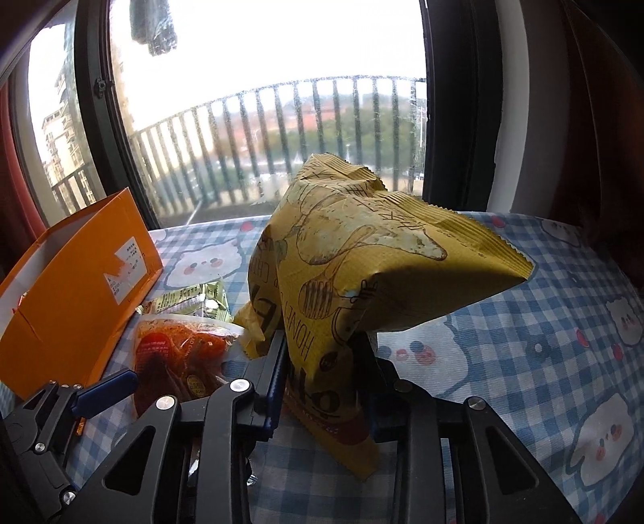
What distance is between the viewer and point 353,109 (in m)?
1.444

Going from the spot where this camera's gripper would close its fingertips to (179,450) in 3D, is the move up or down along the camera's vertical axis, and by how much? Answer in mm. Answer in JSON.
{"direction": "down", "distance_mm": 18}

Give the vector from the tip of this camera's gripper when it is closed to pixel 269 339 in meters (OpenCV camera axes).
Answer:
(-0.029, -0.002, 0.001)

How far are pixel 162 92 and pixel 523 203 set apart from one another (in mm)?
1884

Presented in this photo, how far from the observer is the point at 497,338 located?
6.07 inches

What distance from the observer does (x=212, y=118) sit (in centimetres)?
151.5

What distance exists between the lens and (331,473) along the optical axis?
107 mm

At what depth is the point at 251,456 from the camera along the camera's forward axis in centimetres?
11.6

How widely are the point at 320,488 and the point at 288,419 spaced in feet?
0.160

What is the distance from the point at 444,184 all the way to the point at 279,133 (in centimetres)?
159.6

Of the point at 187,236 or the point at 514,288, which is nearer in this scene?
the point at 514,288

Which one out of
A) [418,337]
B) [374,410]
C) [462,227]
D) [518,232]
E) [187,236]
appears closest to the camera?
[374,410]

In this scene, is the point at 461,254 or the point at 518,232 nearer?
the point at 461,254

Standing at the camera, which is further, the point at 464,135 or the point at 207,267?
the point at 464,135

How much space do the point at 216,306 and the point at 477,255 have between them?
0.186m

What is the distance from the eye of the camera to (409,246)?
0.251 ft

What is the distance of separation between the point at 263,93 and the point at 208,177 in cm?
88.0

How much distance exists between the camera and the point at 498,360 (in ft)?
0.460

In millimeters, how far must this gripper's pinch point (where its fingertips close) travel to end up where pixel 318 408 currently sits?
40

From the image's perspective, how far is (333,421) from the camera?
0.096 m

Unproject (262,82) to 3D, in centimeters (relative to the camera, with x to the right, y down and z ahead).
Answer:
(-38.0, -126.6, 121.6)

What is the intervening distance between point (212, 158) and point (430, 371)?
2.167m

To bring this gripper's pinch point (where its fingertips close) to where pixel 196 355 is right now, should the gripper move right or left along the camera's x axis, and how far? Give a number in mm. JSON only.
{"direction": "left", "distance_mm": 75}

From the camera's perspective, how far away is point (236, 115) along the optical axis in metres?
1.506

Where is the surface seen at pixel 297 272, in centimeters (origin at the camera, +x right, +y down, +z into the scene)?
(-0.9, -0.2, 10.1)

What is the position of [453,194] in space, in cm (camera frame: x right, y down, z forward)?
(25.8, -16.0, 41.5)

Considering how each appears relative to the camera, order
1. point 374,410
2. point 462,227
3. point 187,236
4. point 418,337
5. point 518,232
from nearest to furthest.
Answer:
point 374,410, point 462,227, point 418,337, point 518,232, point 187,236
